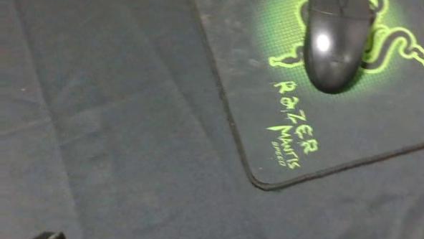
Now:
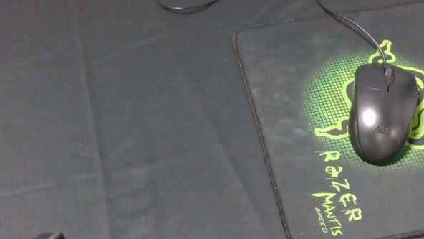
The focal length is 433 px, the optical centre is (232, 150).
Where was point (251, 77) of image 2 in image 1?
[200, 0]
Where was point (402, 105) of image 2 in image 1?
[356, 30]
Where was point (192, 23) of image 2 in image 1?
out of view
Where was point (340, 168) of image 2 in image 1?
[295, 99]
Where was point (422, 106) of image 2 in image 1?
[375, 26]
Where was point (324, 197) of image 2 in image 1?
[281, 130]
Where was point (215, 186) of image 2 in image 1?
[172, 125]
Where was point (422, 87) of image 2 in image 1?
[375, 5]
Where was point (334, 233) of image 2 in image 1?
[291, 166]
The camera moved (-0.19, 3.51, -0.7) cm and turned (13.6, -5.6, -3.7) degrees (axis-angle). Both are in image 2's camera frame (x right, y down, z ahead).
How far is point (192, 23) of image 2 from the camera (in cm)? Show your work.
Match in image 1: out of view, so can't triangulate
Depth by eye ~ 50.5 cm
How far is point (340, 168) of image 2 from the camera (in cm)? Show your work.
Match in image 1: (295, 99)
Lens distortion: small
Without the rotation = (295, 99) rotated by (-13.6, 5.6, 3.7) degrees = (339, 208)
Disparity in y = 208 - 168 = 40 px
Pixels from centre = 208 - 150 = 58 px
Depth = (focal length * move down - pixels from centre * move ahead) / disparity = (433 * 3.51 - 58 * (-0.7)) / 40 = (1519.83 - (-40.6)) / 40 = 1560.43 / 40 = 39.0 cm
